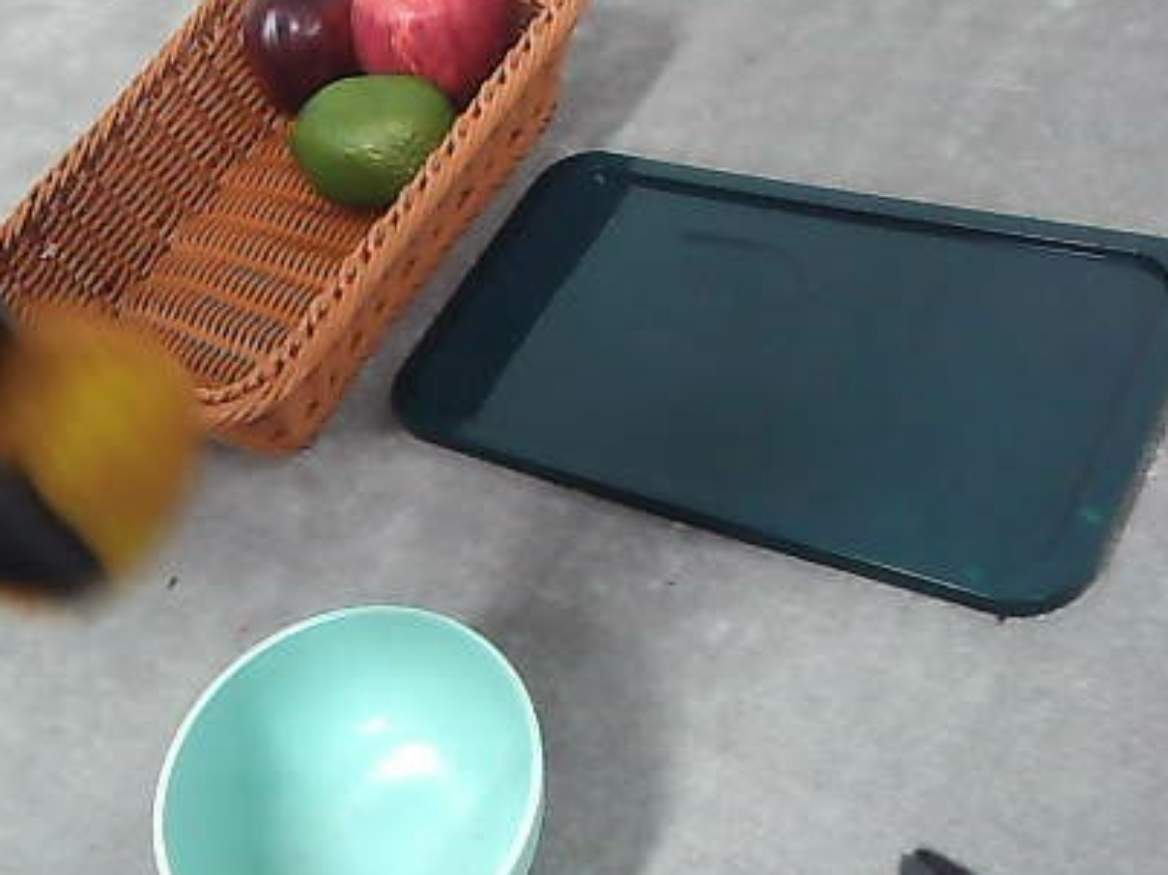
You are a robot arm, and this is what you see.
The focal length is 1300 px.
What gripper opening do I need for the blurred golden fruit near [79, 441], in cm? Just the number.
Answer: 5.2
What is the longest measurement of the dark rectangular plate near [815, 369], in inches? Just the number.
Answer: 10.7
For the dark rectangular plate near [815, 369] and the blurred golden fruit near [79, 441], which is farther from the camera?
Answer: dark rectangular plate
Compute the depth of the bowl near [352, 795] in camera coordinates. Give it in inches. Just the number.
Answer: 17.3
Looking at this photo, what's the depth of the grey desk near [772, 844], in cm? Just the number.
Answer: 39.1
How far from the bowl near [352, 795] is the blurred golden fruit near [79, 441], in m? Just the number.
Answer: 0.205
